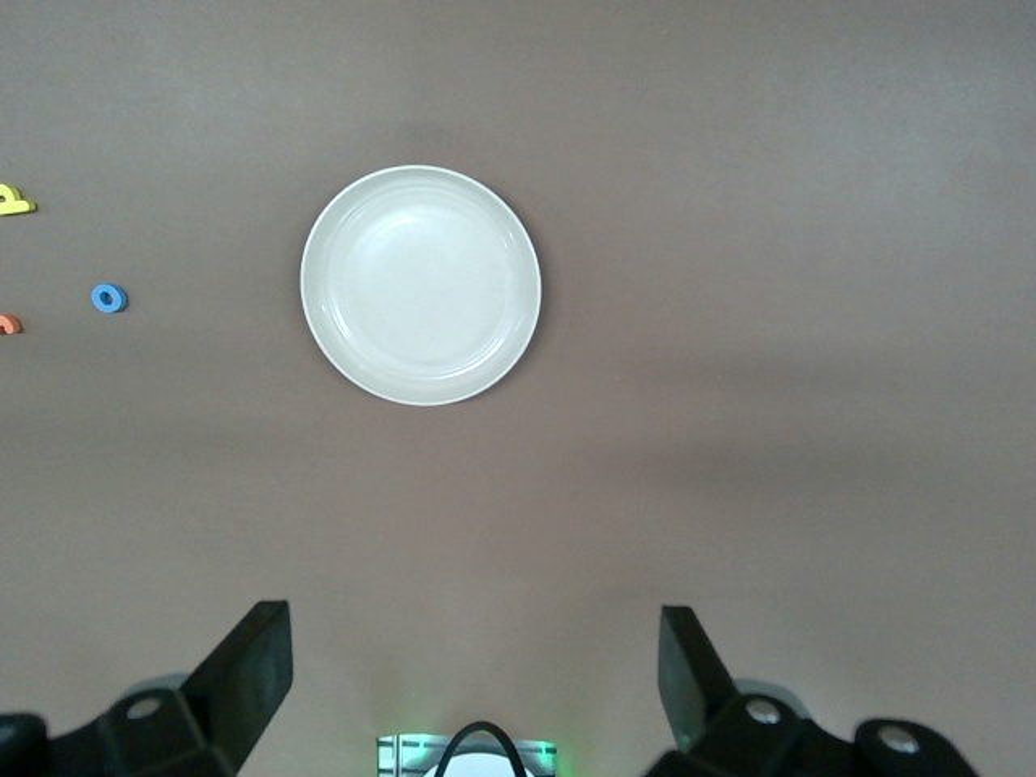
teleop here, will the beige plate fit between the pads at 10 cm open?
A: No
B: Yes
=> A
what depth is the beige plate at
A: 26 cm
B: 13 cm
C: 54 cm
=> C
